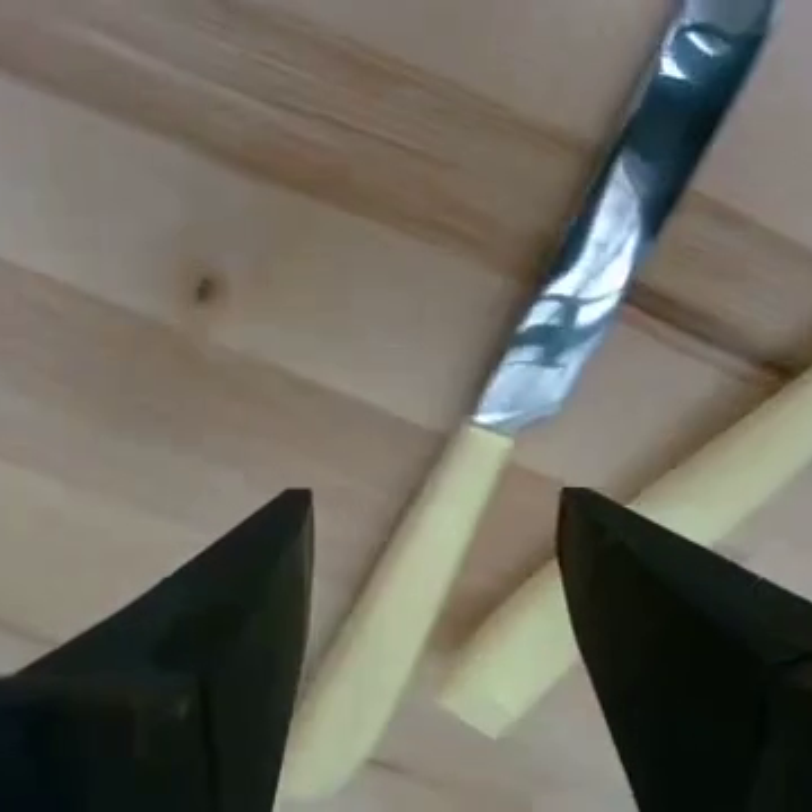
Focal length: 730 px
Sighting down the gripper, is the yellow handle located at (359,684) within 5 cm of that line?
Nope.
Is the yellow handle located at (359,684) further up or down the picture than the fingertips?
Down.
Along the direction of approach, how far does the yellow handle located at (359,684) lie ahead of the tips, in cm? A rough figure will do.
5 cm.
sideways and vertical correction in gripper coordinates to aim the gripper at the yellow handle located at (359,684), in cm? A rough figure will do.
Left: 2 cm and down: 7 cm.
